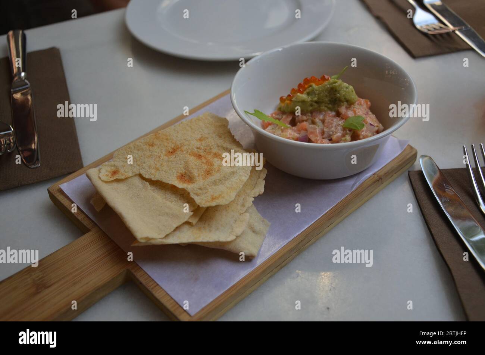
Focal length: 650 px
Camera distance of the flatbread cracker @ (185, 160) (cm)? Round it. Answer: 51
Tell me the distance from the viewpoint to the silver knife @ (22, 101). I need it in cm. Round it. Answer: 63
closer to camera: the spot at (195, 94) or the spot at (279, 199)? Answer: spot at (279, 199)
